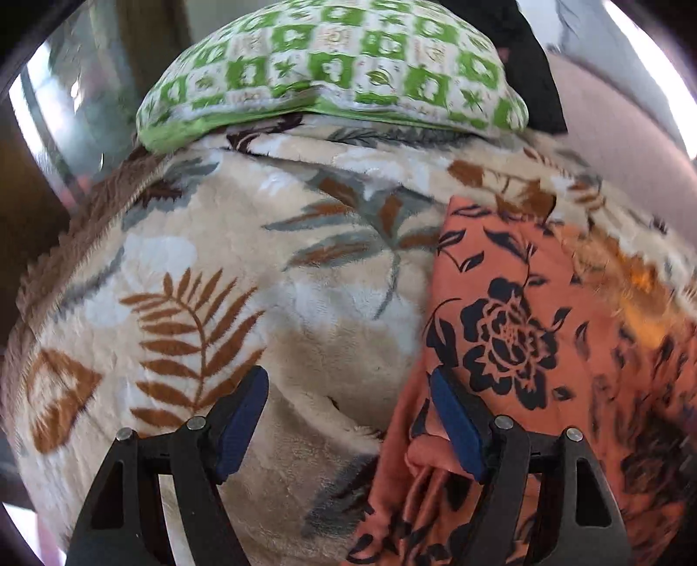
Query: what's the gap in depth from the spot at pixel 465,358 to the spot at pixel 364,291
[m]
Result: It's 0.046 meters deeper.
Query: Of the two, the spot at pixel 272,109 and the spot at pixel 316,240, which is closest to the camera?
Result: Going with the spot at pixel 316,240.
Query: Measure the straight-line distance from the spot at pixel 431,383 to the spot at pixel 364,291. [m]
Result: I'd say 0.074 meters.
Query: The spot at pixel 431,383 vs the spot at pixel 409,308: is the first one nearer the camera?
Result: Yes.
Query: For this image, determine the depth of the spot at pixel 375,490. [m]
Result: Somewhere near 0.100 meters.
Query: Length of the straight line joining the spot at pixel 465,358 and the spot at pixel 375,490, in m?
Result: 0.076 meters or so.
